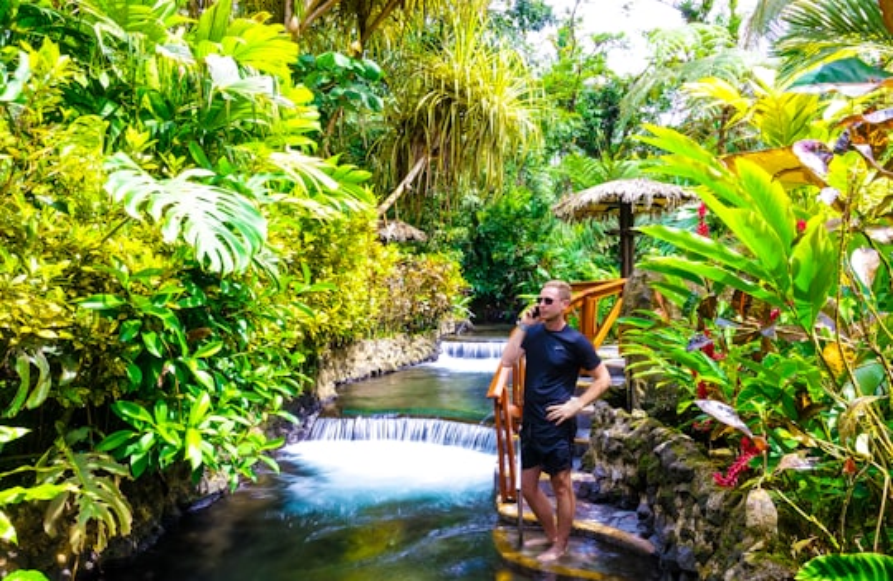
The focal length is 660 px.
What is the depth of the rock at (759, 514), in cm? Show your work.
Edge pixels: (761, 488), (762, 534)
Real size ≈ 13.9 cm
Size in pixels = sqrt((762 - 761)^2 + (534 - 488)^2) = 46 px
Depth = focal length * real size / size in pixels = 660 * 13.9 / 46 = 199.4 cm
